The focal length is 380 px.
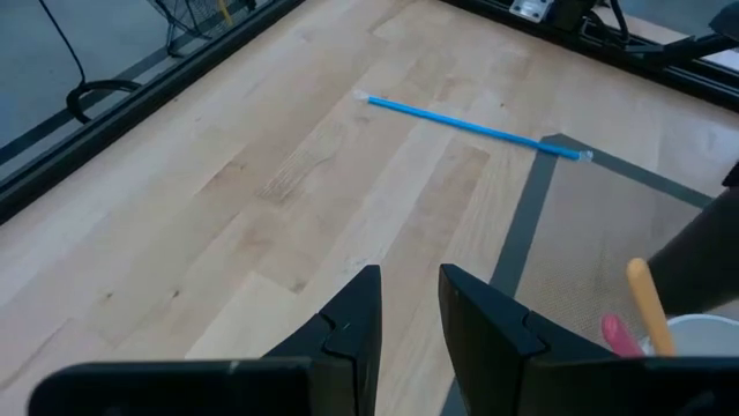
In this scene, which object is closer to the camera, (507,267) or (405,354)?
(405,354)

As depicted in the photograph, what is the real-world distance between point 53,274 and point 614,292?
493 millimetres

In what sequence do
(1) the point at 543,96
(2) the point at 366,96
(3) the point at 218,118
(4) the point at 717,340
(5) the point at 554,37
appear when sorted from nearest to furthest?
(4) the point at 717,340 → (3) the point at 218,118 → (2) the point at 366,96 → (1) the point at 543,96 → (5) the point at 554,37

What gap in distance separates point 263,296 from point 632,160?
1.475ft

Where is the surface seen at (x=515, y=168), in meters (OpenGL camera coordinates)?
(0.162, 0.050, -0.423)

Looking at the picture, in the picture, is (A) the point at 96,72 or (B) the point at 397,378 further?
(A) the point at 96,72

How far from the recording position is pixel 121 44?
1.80m

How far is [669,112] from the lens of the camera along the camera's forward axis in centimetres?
51.0

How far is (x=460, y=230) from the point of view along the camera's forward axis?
370 millimetres

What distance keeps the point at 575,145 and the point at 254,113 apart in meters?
0.39

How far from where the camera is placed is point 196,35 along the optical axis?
177.0 centimetres

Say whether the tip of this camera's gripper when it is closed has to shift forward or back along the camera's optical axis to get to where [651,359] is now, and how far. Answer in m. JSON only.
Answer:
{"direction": "back", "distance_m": 0.074}

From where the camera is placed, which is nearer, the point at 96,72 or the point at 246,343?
the point at 246,343

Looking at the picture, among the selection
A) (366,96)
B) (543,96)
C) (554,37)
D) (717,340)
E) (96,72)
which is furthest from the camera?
(96,72)

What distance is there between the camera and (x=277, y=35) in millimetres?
510

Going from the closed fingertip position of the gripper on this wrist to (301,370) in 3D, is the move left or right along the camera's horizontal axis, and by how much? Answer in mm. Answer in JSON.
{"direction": "left", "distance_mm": 17}

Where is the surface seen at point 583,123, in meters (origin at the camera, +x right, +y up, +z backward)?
(0.272, 0.114, -0.479)

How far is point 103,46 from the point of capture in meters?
1.78

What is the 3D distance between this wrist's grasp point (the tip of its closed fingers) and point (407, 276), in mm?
231

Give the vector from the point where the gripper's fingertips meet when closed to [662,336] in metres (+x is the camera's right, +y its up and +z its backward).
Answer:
(0.177, -0.062, -0.130)

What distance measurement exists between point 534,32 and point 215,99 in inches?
18.96

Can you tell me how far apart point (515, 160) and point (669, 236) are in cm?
17.7

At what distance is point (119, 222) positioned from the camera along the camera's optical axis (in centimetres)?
33.5

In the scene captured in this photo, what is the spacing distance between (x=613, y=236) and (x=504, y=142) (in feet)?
0.51

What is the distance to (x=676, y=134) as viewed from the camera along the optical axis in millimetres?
486

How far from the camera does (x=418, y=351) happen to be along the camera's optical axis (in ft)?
0.99

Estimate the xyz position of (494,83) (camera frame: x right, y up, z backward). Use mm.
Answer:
(165, 173, -504)
